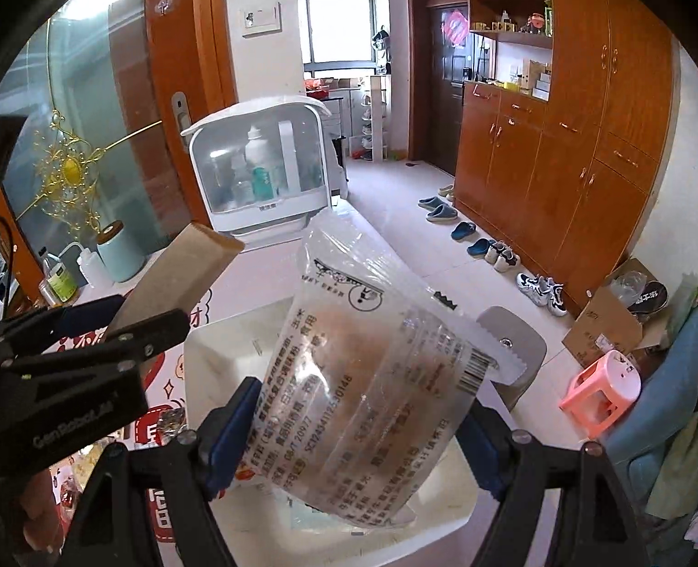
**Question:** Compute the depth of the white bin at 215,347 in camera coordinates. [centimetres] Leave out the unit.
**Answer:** 34.2

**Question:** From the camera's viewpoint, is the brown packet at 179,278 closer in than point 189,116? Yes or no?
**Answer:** Yes

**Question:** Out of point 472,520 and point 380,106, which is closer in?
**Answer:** point 472,520

